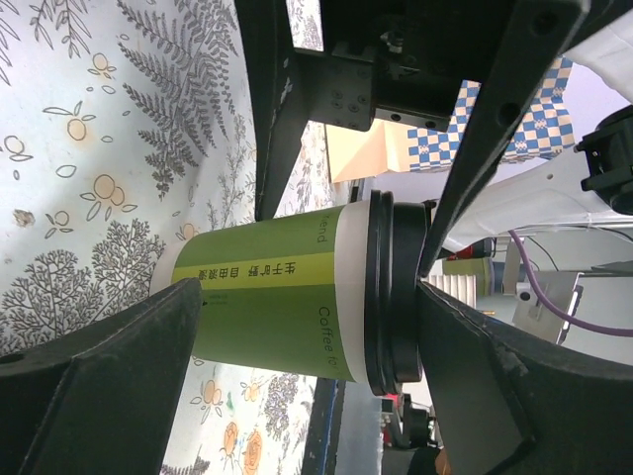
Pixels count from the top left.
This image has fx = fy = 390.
Prompt: closer one? the cup @ <278, 298> / the spot at pixel <178, 158>
Response: the cup @ <278, 298>

